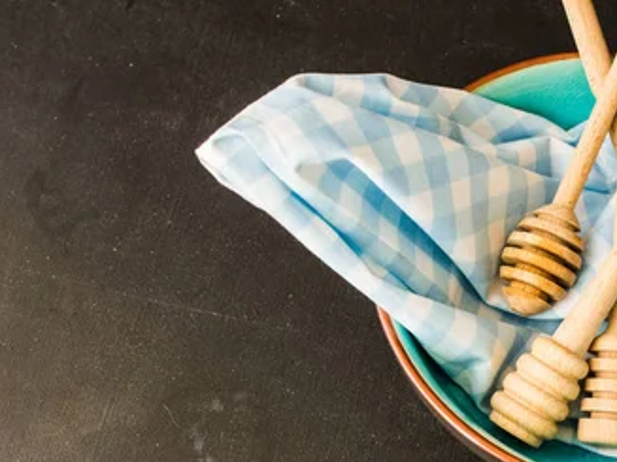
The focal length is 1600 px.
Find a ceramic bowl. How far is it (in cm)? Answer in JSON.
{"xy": [563, 459], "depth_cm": 57.2}
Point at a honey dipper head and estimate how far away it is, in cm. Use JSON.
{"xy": [540, 259], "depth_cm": 57.9}
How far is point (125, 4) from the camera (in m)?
0.693
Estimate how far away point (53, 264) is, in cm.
64.2
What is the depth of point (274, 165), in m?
0.552
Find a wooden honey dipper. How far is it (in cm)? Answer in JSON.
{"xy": [578, 329], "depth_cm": 56.0}
